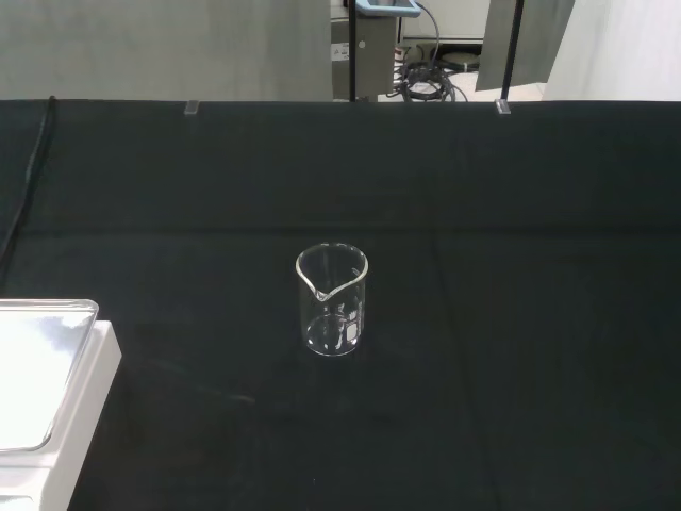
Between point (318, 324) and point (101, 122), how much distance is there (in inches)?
22.35

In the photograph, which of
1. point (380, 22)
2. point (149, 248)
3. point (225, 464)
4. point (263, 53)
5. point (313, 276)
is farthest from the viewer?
point (380, 22)

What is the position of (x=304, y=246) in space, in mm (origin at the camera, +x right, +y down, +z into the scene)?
(-46, -12, 782)

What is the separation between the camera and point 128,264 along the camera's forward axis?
752 mm

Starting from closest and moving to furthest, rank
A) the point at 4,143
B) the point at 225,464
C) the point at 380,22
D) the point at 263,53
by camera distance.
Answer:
the point at 225,464 < the point at 4,143 < the point at 263,53 < the point at 380,22

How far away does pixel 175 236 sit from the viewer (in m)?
0.792

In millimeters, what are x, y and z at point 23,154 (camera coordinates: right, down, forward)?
(-449, -143, 923)

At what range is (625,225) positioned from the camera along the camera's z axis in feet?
2.705

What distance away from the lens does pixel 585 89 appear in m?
1.612

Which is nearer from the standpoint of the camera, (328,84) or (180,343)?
(180,343)

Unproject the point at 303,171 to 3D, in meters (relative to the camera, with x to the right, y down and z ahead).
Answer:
(-0.055, -0.118, 0.904)

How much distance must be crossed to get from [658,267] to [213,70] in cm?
137.5

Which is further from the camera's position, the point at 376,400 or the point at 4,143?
the point at 4,143

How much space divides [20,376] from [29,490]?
102 millimetres

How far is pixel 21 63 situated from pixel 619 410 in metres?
1.617

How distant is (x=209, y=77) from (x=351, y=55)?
1.722 feet

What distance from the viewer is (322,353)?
653 mm

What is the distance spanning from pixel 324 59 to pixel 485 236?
4.106 feet

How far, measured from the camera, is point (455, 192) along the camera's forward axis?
2.865 feet

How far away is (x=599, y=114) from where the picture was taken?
103.9 cm

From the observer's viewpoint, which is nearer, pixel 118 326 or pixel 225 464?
pixel 225 464

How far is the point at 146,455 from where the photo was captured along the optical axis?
1.860 feet

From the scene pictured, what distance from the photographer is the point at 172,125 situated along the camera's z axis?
39.11 inches
